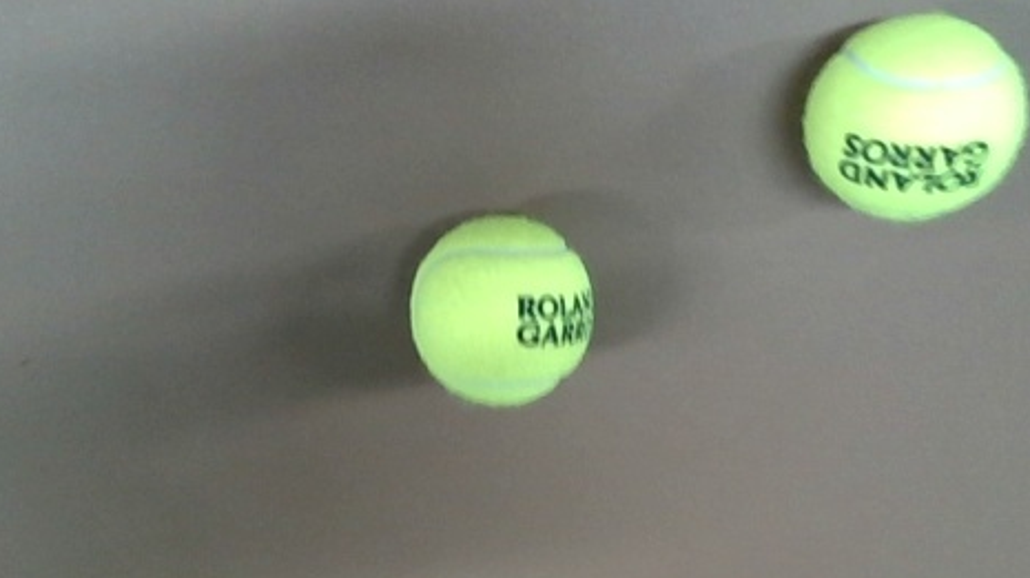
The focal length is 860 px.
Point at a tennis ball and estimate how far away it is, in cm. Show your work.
Pixel: (913, 116)
Endpoints: (915, 16), (915, 220)
Span in pixels = 220 - 16 = 204 px
Real span: about 6.5 cm
Depth = focal length * real span / span in pixels = 860 * 6.5 / 204 = 27.4 cm
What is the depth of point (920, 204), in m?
0.278
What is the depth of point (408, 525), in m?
0.397
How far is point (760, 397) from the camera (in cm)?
37.1
